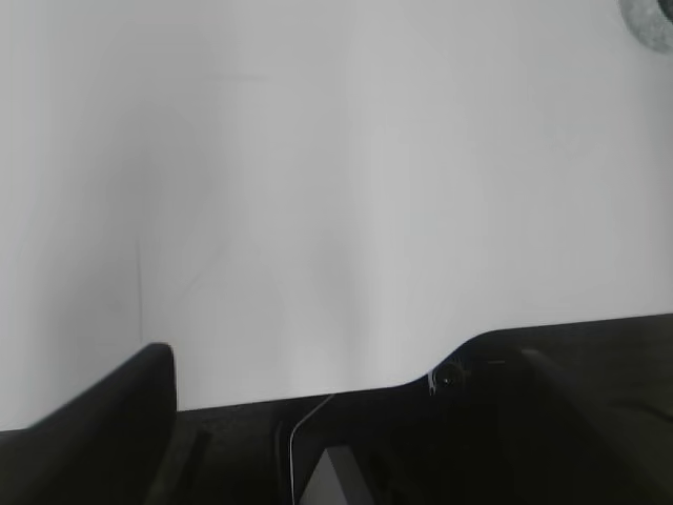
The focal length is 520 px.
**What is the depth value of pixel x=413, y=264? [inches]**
roughly 11.2 inches

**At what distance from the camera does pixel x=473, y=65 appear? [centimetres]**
roughly 30.8 centimetres

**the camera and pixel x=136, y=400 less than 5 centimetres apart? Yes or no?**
no

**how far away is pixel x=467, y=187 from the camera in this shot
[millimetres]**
roughly 296 millimetres

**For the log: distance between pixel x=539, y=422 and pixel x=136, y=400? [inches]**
roughly 3.1 inches

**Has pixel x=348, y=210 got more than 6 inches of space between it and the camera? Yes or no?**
yes

